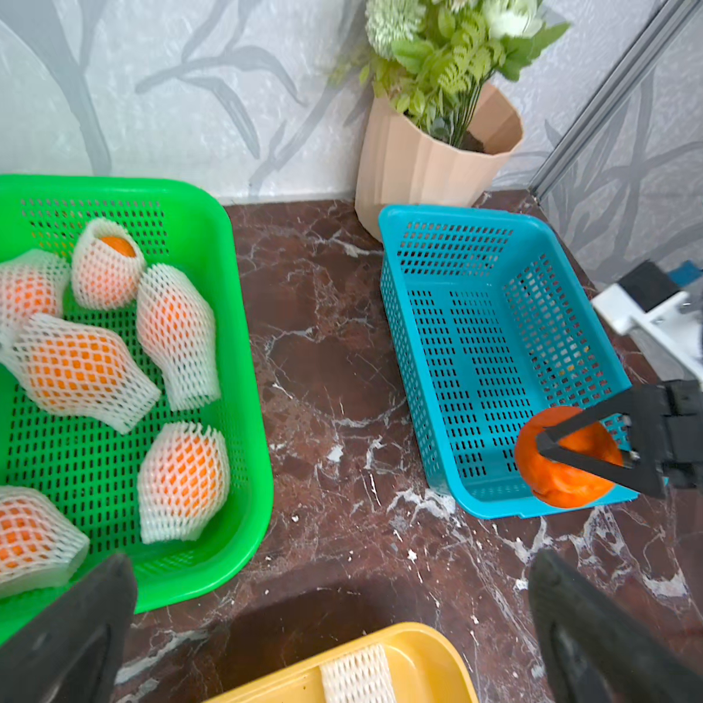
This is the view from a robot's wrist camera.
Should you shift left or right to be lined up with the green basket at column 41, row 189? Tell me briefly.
Looks like left.
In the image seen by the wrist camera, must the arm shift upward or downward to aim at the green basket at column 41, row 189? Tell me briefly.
Move up in the image.
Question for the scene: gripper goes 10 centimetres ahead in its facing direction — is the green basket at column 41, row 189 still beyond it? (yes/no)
yes
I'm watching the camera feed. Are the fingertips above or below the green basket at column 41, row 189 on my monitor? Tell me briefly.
The fingertips appear below the green basket at column 41, row 189 in the shot.
